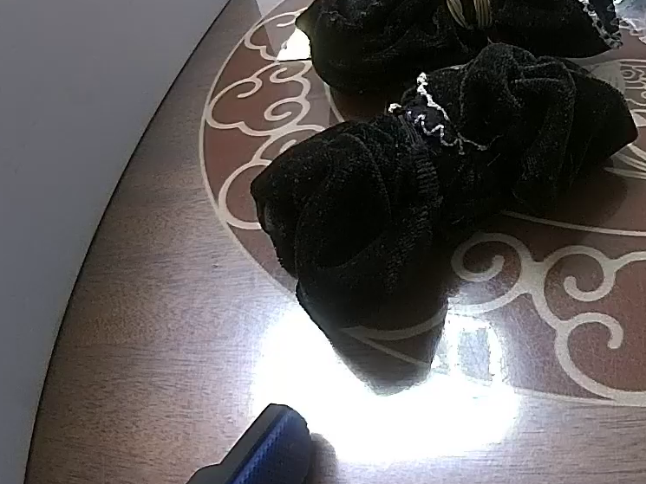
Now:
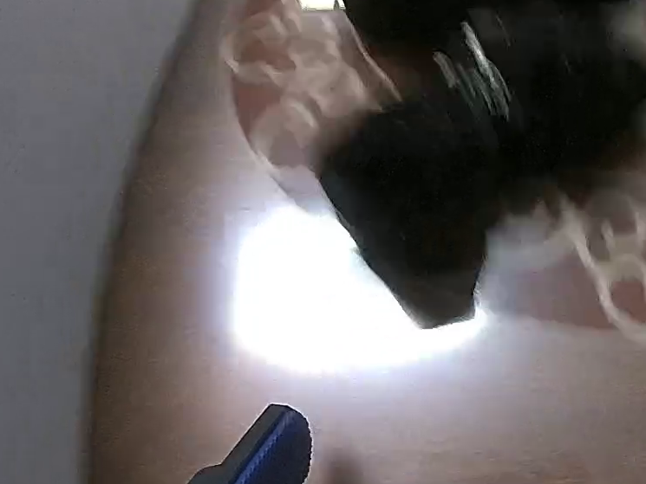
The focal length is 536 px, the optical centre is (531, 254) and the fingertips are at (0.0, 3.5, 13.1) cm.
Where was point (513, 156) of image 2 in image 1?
[458, 191]
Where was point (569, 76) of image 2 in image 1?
[514, 104]
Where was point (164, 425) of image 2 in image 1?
[108, 471]
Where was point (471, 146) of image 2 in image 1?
[405, 172]
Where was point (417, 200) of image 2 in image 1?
[345, 236]
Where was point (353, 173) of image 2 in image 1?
[281, 204]
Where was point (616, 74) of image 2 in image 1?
[571, 108]
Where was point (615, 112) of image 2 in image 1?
[575, 152]
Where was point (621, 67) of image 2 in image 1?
[577, 101]
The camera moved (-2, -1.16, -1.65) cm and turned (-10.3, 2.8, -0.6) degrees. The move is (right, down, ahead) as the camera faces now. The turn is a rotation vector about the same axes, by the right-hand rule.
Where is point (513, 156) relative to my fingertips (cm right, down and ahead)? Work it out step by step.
Match in image 1: (458, 191)
Lens distortion: small
Corrected for the turn = (458, 191) rotated by (10.3, -2.8, 0.6) degrees = (429, 88)
Disparity in x = 429 - 513 = -84 px
Pixels from centre = 429 - 531 = -102 px
Depth = (focal length × move right - pixels from centre × move ahead) / disparity = (536 × (-2) - (-102) × (-1.65)) / (-84) = (-1072 - 168.3) / (-84) = -1240.3 / (-84) = 14.8 cm
Right of the camera = (x - centre x) × depth / focal length = (513 - 531) × 14.8 / 536 = -0.5 cm
Down from the camera = (y - centre y) × depth / focal length = (156 - 254) × 14.8 / 536 = -2.7 cm
From the fingertips = (right, down, depth) - fingertips = (-0.5, -2.7, 14.8) - (0.0, 3.5, 13.1) = (-0.5, -6.2, 1.7) cm
Would closing now pinch that exact spot? no
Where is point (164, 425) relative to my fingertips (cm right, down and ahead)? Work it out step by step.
Match in image 1: (108, 471)
Lens distortion: too large to triangulate
Depth ≈ 13.5 cm
Right of the camera ≈ -11.7 cm
Down from the camera ≈ 5.5 cm
From the fingertips = (right, down, depth) - fingertips = (-11.7, 5.5, 13.5) - (0.0, 3.5, 13.1) = (-11.7, 2.0, 0.4) cm
Would closing now pinch that exact spot? no
